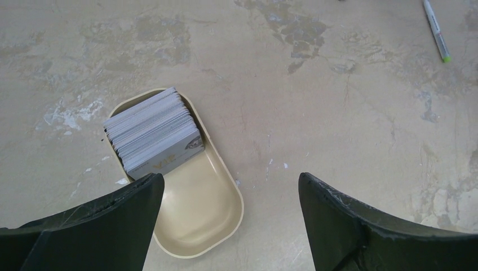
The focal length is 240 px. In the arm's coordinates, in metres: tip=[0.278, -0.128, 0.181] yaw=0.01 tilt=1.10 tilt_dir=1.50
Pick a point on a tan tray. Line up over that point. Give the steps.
Tan tray: pixel (201, 211)
Going straight down, the gripper lands at: (213, 191)
Gap right in the image ≈ -0.014 m
Gap up in the image ≈ -0.025 m
Image right, in the arm's axes = (cos(yaw), sin(yaw)) = (cos(0.01), sin(0.01)) = (1.000, 0.010)
Image up, in the arm's axes = (-sin(yaw), cos(yaw)) = (-0.010, 1.000)
Move = gap right × image right + gap up × image up = -0.014 × (1.000, 0.010) + (-0.025) × (-0.010, 1.000) = (-0.014, -0.025) m
New position = tip + move = (0.278, -0.128) + (-0.014, -0.025) = (0.264, -0.153) m
Distance to move = √((-0.014)² + (-0.025)²) = 0.029 m
Lined up before the move (within 0.02 m)? 0.029 ≥ 0.02, so no
